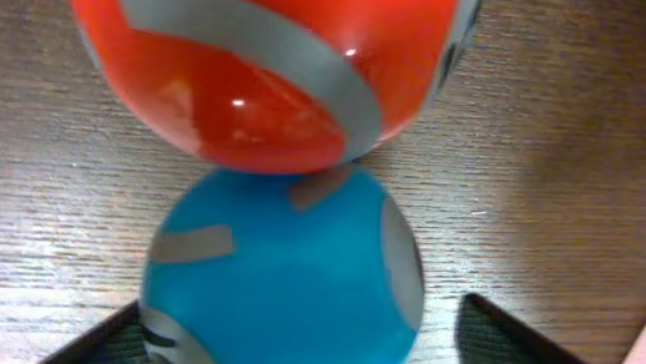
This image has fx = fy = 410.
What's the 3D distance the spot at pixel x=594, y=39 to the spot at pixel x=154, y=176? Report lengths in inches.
4.8 inches.
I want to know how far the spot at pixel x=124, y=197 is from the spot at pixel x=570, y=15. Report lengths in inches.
5.0 inches.
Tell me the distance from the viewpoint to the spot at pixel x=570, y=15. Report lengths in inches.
3.9 inches.
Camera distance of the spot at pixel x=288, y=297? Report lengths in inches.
2.6 inches.
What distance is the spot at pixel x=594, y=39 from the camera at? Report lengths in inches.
4.0 inches.
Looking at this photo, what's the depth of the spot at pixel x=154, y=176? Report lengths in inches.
4.4 inches.
